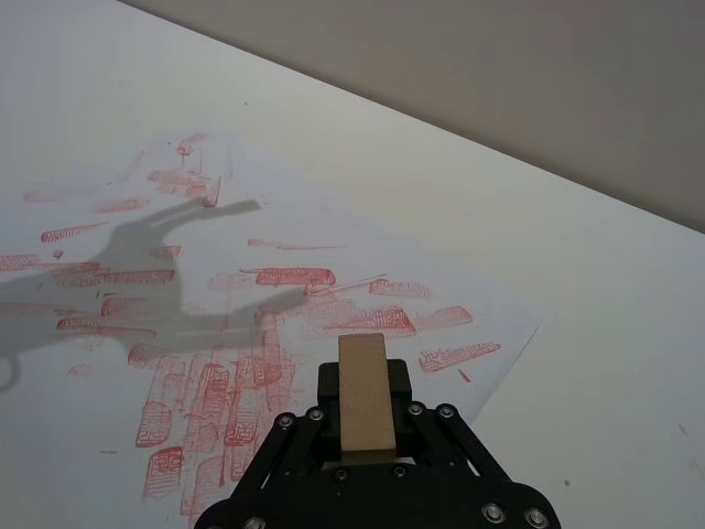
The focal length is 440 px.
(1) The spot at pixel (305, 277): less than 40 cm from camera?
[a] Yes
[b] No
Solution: a
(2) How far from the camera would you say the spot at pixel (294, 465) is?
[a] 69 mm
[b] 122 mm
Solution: b
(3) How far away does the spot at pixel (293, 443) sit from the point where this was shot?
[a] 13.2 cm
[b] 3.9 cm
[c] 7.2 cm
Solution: a
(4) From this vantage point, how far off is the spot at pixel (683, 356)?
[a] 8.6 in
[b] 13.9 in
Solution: a
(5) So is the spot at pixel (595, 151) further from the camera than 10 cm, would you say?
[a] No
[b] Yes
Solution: b
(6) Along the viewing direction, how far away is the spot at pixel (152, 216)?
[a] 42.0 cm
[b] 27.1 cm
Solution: b
